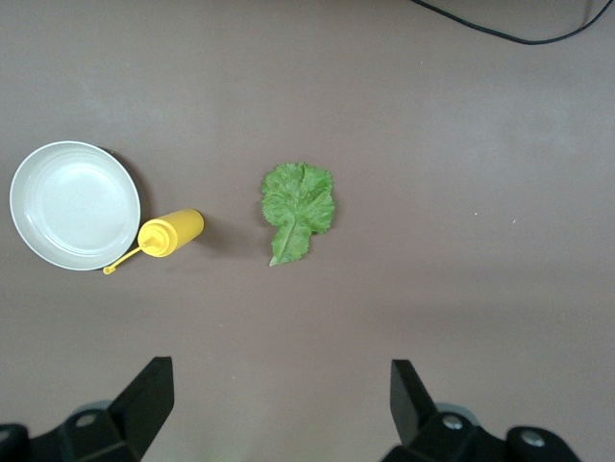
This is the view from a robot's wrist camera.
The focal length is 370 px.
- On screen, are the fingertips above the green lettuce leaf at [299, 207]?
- no
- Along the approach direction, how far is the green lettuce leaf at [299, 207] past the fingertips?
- roughly 414 millimeters
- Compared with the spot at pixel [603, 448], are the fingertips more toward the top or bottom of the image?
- top
